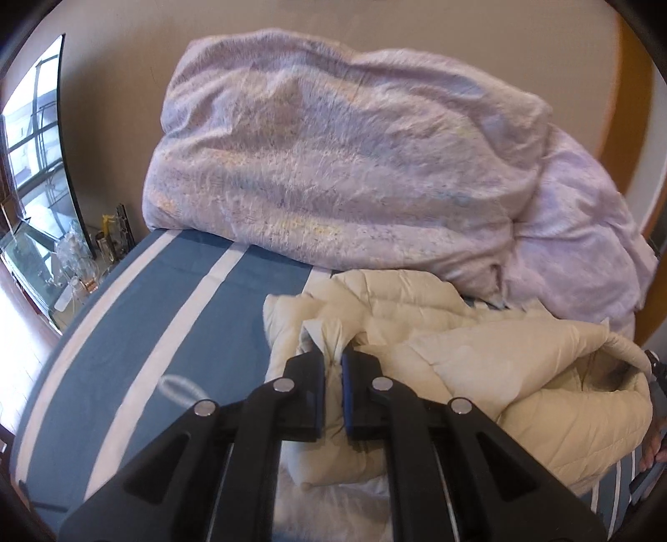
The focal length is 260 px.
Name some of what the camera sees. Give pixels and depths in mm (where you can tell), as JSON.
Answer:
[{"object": "big pale pink duvet", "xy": [333, 158], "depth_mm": 307}, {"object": "cream quilted puffer jacket", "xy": [479, 362]}, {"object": "cluttered glass shelf", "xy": [75, 257]}]

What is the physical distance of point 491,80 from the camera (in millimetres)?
225

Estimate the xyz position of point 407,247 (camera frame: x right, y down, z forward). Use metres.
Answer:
(0.100, -0.033, 0.330)

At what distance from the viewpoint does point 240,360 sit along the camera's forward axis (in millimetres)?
243

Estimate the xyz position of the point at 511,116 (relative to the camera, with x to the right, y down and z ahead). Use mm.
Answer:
(245, -211, 237)

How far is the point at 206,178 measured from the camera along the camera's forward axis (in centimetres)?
31.6

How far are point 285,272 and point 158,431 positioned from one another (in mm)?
257

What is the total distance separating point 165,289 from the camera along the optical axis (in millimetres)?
285

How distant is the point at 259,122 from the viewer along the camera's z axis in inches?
11.30

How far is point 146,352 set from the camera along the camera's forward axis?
0.219 metres

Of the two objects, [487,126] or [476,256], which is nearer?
[487,126]

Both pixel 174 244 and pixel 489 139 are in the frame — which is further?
pixel 174 244

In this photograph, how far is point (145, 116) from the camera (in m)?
0.400

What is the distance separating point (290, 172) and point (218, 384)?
0.265 m

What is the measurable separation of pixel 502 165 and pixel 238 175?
1.208 feet

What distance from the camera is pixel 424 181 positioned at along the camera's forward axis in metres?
0.296

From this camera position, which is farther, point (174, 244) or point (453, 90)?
point (174, 244)

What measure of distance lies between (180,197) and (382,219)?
0.978ft
